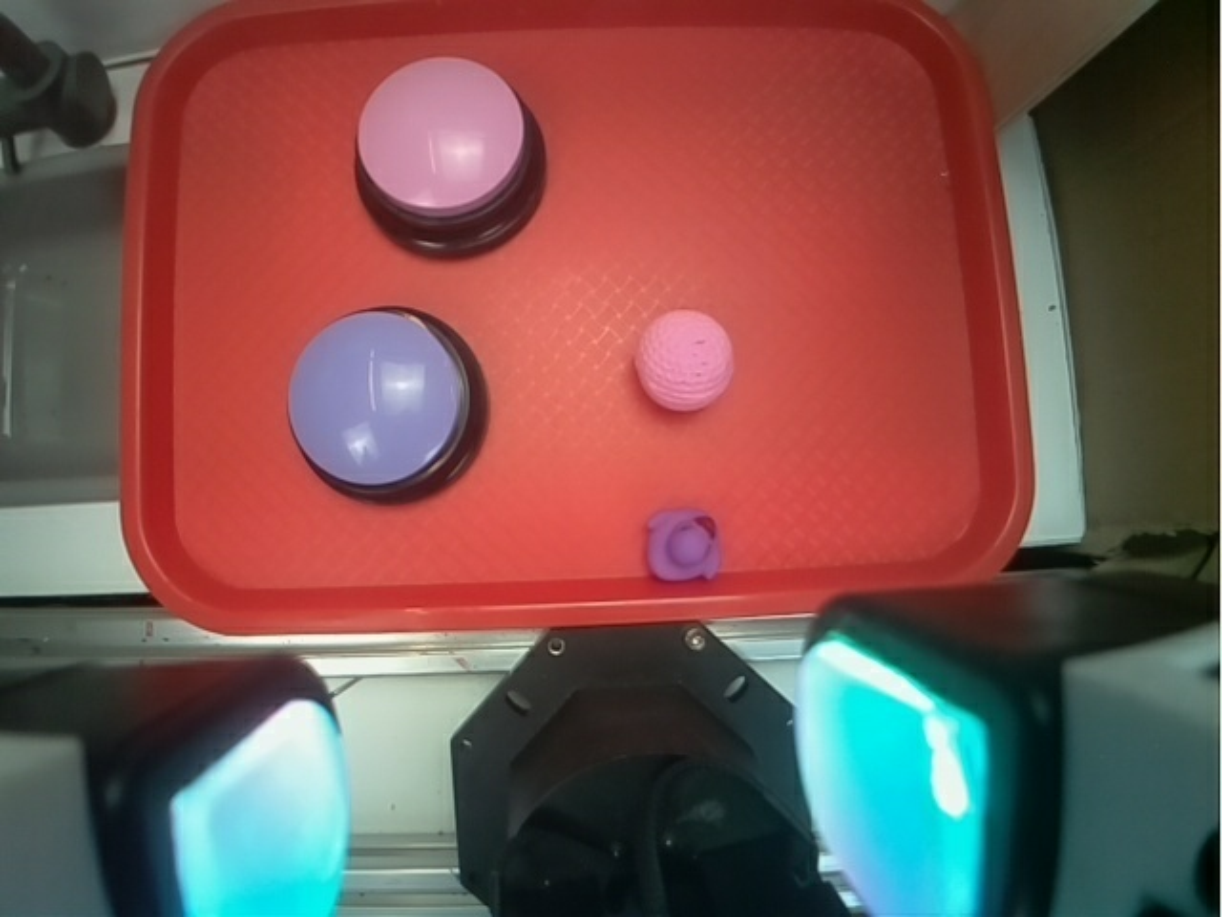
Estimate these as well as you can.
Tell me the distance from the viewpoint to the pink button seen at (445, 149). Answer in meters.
I'd say 0.268 m.
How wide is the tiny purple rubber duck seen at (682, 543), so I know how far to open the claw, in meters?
0.032 m
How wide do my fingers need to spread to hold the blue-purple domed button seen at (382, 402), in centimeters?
7.6 cm, roughly.
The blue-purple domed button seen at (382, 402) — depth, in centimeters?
About 25.9 cm.
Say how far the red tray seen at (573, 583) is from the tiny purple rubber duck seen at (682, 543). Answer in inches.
It comes to 2.0 in.
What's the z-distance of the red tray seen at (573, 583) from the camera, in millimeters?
About 283 mm from the camera.
